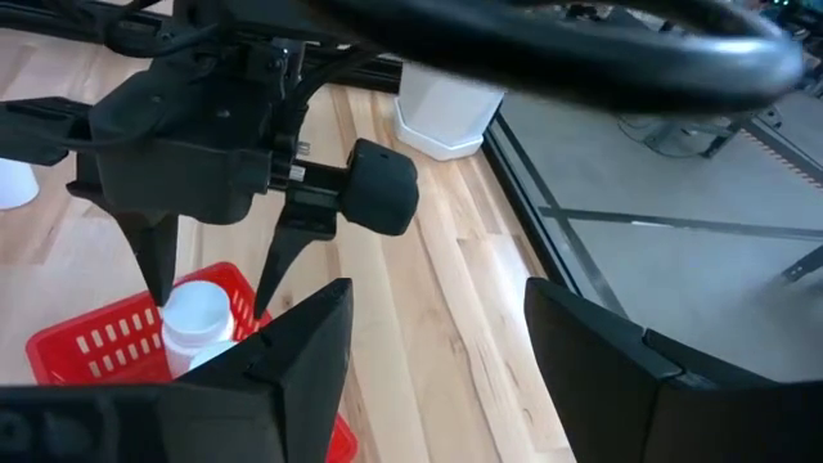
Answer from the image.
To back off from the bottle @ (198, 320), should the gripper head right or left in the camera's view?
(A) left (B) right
(B) right

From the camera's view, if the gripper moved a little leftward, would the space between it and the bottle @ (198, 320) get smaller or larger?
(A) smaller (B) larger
(A) smaller

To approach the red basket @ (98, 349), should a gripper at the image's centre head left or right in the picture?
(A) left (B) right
(A) left

